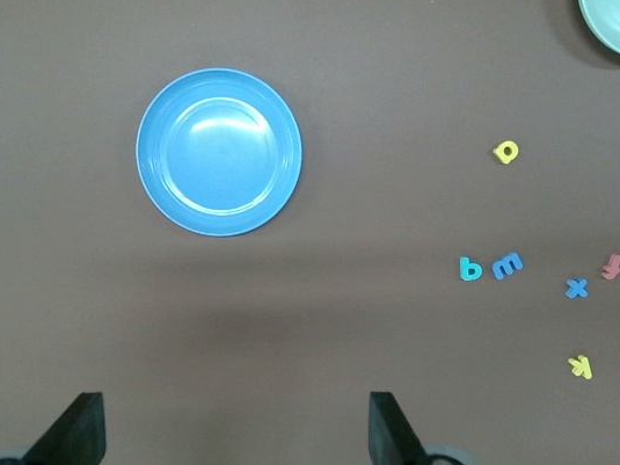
What's the left-right and up-down distance between where the gripper is pointing and the blue plate at pixel <218, 137>?
[A] left: 4.9 centimeters, up: 14.4 centimeters
[B] right: 4.9 centimeters, up: 14.4 centimeters
[C] right: 4.9 centimeters, down: 14.4 centimeters
[D] left: 4.9 centimeters, down: 14.4 centimeters
[A] left: 4.9 centimeters, up: 14.4 centimeters

Give the along-axis distance from the fingertip plane to the blue plate at pixel <218, 137>.
[A] 39.9 centimeters
[B] 19.6 centimeters
[A] 39.9 centimeters

